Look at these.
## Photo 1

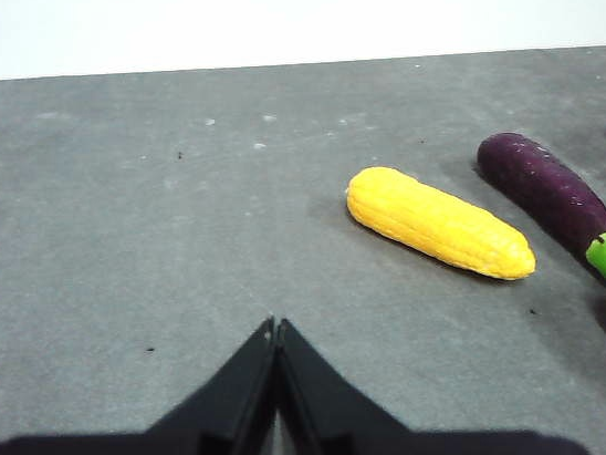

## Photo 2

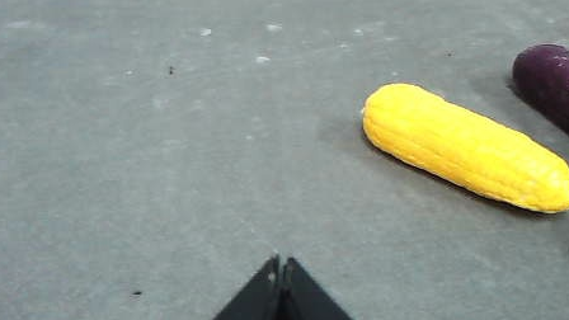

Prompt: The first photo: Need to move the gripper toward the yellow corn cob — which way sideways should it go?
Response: Right.

